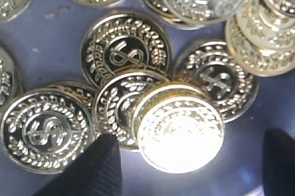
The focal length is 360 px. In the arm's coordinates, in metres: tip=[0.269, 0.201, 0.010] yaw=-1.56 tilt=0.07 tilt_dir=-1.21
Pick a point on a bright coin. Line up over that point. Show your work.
Bright coin: pixel (180, 133)
Where the gripper would land: (185, 128)
Gap right in the image: about -0.002 m
Gap up in the image: about -0.002 m
Image right, in the arm's axes = (cos(yaw), sin(yaw)) = (cos(-1.56), sin(-1.56)) = (0.011, -1.000)
Image up, in the arm's axes = (-sin(yaw), cos(yaw)) = (1.000, 0.011)
Move = gap right * image right + gap up * image up = -0.002 * (0.011, -1.000) + (-0.002) * (1.000, 0.011) = (-0.002, 0.002) m
New position = tip + move = (0.269, 0.201) + (-0.002, 0.002) = (0.267, 0.203) m
Distance to move = sqrt((-0.002)^2 + 0.002^2) = 0.003 m
Lined up before moving (within 0.02 m)? 0.003 < 0.02, so yes
